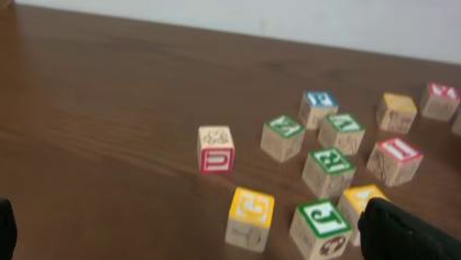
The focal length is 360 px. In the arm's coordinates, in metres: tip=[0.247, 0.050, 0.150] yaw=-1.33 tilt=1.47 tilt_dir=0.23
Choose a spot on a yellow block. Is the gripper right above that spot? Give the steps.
Yellow block: at (252, 203)
Going straight down, the gripper lands: below the image
Gap right in the image ≈ 0.057 m
Gap up in the image ≈ 0.119 m
Image right, in the arm's axes = (cos(yaw), sin(yaw)) = (cos(-1.33), sin(-1.33)) = (0.238, -0.971)
Image up, in the arm's axes = (-sin(yaw), cos(yaw)) = (0.971, 0.238)
Move = gap right × image right + gap up × image up = 0.057 × (0.238, -0.971) + 0.119 × (0.971, 0.238) = (0.129, -0.027) m
Goal = tip + move = (0.247, 0.050) + (0.129, -0.027) = (0.376, 0.023) m
Distance to move = √(0.129² + (-0.027)²) = 0.132 m
Lined up (within 0.02 m)? 0.132 ≥ 0.02, so no
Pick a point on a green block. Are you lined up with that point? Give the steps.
Green block: at (286, 127)
Going straight down, the gripper lands: below the image
Gap right in the image ≈ 0.105 m
Gap up in the image ≈ 0.212 m
Image right, in the arm's axes = (cos(yaw), sin(yaw)) = (cos(-1.33), sin(-1.33)) = (0.238, -0.971)
Image up, in the arm's axes = (-sin(yaw), cos(yaw)) = (0.971, 0.238)
Move = gap right × image right + gap up × image up = 0.105 × (0.238, -0.971) + 0.212 × (0.971, 0.238) = (0.231, -0.051) m
Goal = tip + move = (0.247, 0.050) + (0.231, -0.051) = (0.478, -0.001) m
Distance to move = √(0.231² + (-0.051)²) = 0.237 m
Lined up (within 0.02 m)? 0.237 ≥ 0.02, so no
